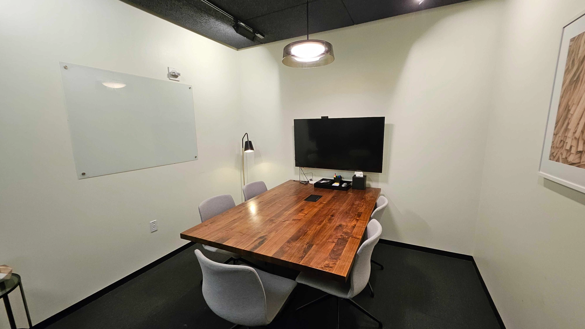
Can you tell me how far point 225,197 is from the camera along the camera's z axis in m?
2.23

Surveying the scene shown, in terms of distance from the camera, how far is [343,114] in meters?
2.78

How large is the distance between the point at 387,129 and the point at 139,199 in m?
2.94

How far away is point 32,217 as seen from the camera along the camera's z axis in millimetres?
1589

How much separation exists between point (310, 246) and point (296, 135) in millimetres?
1911

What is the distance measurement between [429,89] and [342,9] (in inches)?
50.8

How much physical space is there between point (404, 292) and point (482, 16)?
2758 mm

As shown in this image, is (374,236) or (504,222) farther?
(504,222)

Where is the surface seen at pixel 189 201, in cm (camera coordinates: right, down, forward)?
(-137, 49, 279)

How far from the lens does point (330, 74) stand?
2771 mm

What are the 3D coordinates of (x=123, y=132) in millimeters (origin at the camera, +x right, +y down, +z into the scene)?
(-1678, -321, 2086)

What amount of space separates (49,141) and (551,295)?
3.39 m

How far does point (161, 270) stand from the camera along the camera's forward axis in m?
2.35

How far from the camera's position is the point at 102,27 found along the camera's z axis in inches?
74.9

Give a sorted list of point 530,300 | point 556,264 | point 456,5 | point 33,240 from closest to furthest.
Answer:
point 556,264
point 530,300
point 33,240
point 456,5

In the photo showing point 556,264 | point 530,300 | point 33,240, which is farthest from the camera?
point 33,240

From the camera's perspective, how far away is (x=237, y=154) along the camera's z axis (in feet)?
11.5

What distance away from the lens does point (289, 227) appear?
1.64 metres

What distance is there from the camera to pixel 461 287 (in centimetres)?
200

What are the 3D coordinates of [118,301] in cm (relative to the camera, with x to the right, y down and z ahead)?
(-159, 125, 192)

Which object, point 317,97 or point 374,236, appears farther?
point 317,97

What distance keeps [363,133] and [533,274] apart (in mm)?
1792

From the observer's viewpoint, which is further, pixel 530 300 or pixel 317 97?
pixel 317 97
